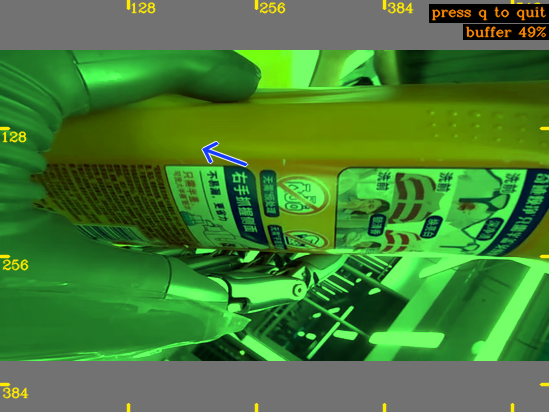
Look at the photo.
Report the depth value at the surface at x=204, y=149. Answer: 8.9 cm
